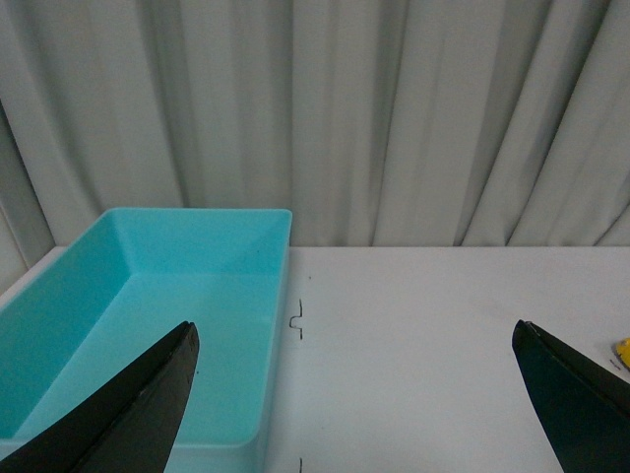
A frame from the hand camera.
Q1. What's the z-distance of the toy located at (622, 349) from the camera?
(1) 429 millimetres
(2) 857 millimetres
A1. (1) 429 millimetres

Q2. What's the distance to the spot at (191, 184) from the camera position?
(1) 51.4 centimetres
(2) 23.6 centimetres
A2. (1) 51.4 centimetres

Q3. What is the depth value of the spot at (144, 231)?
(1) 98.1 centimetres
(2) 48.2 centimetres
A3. (2) 48.2 centimetres

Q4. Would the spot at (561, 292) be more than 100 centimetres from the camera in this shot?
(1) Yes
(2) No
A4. (2) No

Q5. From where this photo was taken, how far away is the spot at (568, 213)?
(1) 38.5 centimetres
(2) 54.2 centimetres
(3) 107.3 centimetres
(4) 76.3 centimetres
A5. (2) 54.2 centimetres

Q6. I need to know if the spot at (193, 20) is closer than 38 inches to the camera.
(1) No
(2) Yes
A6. (2) Yes

